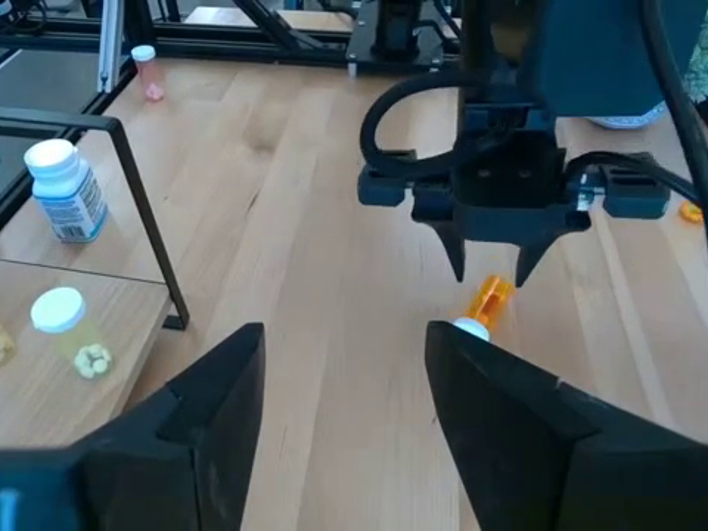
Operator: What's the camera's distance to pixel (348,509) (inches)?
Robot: approximately 11.2 inches
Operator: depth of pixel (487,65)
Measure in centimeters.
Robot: approximately 26.3 centimeters
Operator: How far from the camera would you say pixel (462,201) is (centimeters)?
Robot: approximately 26.4 centimeters
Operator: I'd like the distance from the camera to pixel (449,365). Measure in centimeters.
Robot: approximately 10.2 centimeters
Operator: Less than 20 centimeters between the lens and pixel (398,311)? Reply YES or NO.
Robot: NO
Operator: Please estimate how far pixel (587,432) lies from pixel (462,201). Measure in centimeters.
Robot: approximately 21.0 centimeters
